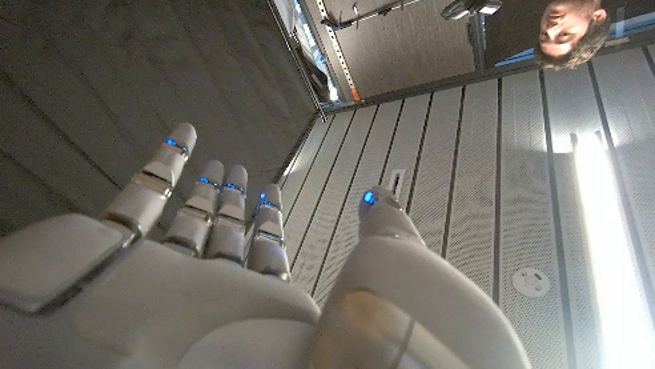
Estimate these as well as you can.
Q1. For this image, determine the depth of pixel 260,125. Give it in m. No need to be exact. Leave out the unit.
A1. 1.0

Q2. How far into the scene is pixel 368,149, counting from the camera in m? No need to be exact. Leave out the unit.
A2. 2.3

Q3. Depth-wise, which is further back, pixel 41,1 or pixel 389,28?
A3. pixel 389,28

Q4. For this photo, is pixel 523,271 or pixel 438,181 closer to the camera?
A4. pixel 523,271

Q5. Report the depth value at pixel 292,224. Give it in m. No need to be exact. Leave out the unit.
A5. 2.1

Q6. Estimate the real-world distance between pixel 41,1 and pixel 523,271. Give it in m. No need to be exact. Leave out the unit.
A6. 1.8

Q7. Distance, pixel 292,224 to pixel 438,181 in m? No need to be exact. Leave out the unit.
A7. 1.0

